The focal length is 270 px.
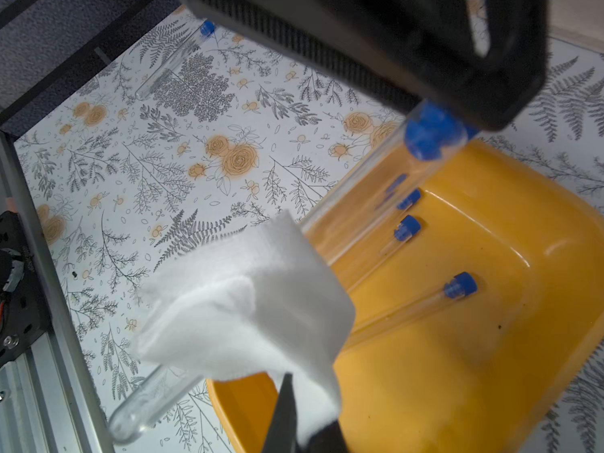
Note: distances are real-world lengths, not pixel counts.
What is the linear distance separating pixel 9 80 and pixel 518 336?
762 mm

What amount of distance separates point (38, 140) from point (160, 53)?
0.773ft

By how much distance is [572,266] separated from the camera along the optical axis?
17.8 centimetres

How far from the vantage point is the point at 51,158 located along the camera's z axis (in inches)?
16.09

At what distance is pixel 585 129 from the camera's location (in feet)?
0.81

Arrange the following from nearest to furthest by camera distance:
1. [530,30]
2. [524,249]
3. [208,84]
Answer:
[530,30] < [524,249] < [208,84]

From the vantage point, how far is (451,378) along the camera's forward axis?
19.9 cm

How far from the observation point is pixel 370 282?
23.6cm

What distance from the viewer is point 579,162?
0.24 metres

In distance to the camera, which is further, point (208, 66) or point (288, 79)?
point (208, 66)

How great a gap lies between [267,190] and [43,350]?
0.963 feet

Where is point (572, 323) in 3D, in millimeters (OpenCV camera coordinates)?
(156, 52, 157)

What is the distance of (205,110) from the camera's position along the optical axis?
1.214 feet

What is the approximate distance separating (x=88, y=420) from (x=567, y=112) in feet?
1.72

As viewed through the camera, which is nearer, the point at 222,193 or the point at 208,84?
the point at 222,193

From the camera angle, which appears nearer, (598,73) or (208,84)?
(598,73)

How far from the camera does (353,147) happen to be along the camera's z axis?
29.4cm

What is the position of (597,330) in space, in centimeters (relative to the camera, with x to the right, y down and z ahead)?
(15.2, 5.0, 13.9)

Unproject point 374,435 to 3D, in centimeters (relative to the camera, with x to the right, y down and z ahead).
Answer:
(5.3, 14.2, 19.7)

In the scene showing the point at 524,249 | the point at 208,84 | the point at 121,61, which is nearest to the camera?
the point at 524,249

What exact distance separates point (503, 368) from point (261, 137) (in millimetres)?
302

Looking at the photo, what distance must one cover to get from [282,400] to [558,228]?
0.683 feet

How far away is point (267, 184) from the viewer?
0.992 feet
